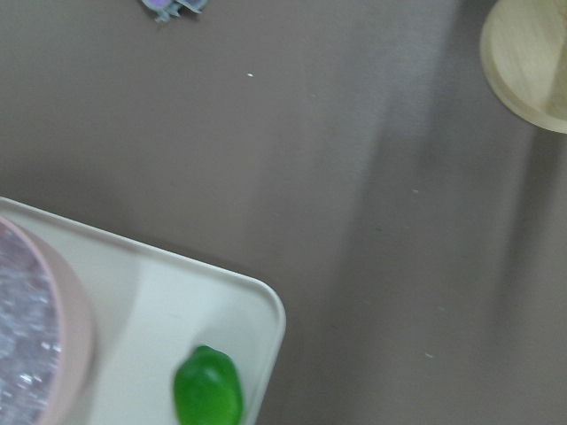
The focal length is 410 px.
| the point at [433, 382] range from camera | 31.0 centimeters |
| camera proximity the point at [48, 357] vs the point at [52, 69] | the point at [48, 357] |
| less depth (the point at [45, 295] vs the point at [353, 135]) | the point at [45, 295] |
| the point at [399, 97] depth (from camera) | 35.4 centimeters |
| Euclidean the point at [433, 382]–the point at [52, 69] | 44.3 centimeters |
| the point at [546, 322] depth | 30.9 centimeters |
